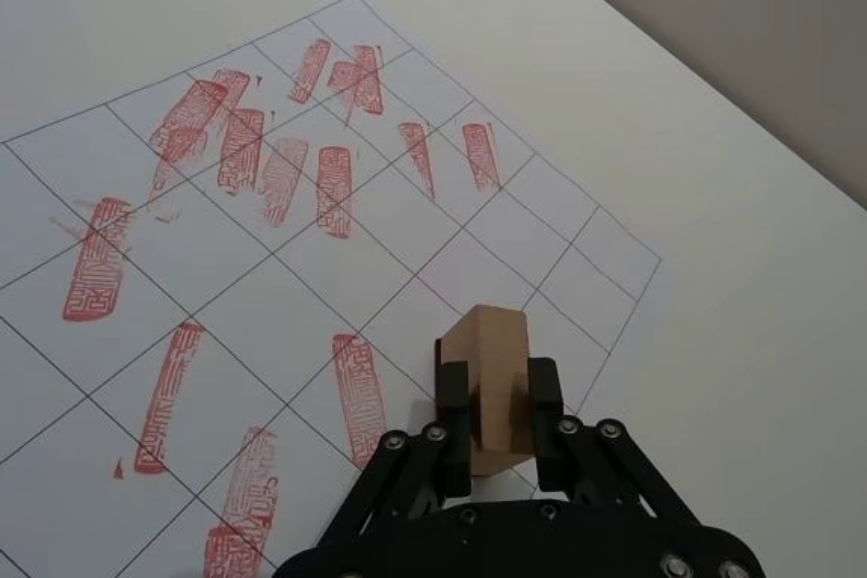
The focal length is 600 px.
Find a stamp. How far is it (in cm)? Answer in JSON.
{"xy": [360, 394], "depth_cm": 19.3}
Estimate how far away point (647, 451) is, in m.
0.232
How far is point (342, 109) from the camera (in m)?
0.249
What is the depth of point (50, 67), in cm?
20.6
